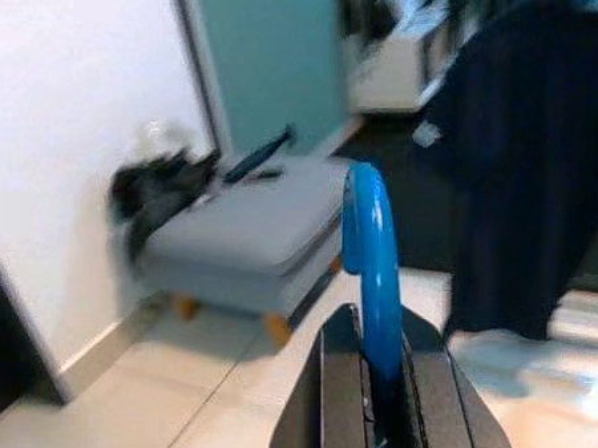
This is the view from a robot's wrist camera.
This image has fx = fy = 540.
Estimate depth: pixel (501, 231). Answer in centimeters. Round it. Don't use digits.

ninety-five centimetres

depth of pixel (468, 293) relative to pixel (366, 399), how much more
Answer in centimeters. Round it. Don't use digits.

ninety-six centimetres

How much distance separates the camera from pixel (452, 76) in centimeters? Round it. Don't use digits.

eighty-two centimetres

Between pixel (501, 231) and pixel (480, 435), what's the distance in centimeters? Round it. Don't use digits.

ninety-five centimetres

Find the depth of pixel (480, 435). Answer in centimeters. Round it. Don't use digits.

seven centimetres

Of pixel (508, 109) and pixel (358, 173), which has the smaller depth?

pixel (358, 173)

